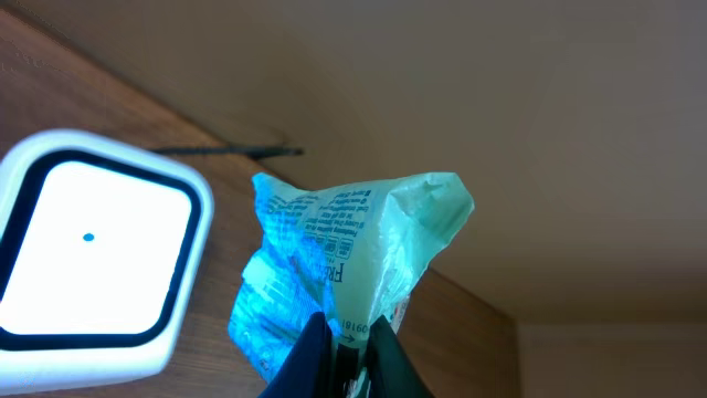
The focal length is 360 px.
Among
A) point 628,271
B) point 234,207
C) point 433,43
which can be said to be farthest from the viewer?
point 628,271

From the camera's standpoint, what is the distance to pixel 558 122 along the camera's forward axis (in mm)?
237

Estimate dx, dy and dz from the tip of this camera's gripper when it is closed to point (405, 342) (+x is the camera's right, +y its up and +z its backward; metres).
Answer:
(0.071, -0.147, -0.356)

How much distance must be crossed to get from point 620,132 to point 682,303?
426 millimetres

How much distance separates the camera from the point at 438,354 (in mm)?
501

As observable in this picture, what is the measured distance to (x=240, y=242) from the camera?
0.995 ft

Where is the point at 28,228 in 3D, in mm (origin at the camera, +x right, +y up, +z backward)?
(-127, -12, -140)

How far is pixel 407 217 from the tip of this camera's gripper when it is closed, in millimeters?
33

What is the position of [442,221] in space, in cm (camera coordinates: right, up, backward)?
(2.6, -0.7, -10.0)

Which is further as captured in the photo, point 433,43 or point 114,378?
point 433,43

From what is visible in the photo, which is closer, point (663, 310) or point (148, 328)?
point (148, 328)

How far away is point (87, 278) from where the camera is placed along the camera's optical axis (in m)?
0.156

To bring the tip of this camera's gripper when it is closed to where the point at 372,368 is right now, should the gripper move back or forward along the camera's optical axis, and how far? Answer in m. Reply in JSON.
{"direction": "back", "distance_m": 0.021}

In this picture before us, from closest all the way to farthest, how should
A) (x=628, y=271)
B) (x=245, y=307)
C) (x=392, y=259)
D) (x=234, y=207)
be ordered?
(x=392, y=259) → (x=245, y=307) → (x=234, y=207) → (x=628, y=271)

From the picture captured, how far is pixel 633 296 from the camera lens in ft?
1.631

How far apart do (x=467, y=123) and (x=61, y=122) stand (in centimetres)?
26.7

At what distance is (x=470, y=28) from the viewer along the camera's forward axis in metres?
0.187

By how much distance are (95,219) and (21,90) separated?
12.6 cm

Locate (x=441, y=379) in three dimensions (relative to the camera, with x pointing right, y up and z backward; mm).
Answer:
(127, -252, -494)

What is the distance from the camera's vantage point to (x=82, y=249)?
153mm

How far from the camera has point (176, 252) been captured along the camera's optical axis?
0.596ft

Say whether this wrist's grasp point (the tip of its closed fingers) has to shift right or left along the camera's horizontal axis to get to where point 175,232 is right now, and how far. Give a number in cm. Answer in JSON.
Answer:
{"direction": "left", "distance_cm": 8.8}

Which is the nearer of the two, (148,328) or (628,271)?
(148,328)

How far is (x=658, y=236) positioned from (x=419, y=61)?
12.46 inches

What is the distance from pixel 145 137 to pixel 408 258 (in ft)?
0.797

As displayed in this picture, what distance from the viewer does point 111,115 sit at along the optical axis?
247 millimetres

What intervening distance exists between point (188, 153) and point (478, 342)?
1.814 feet
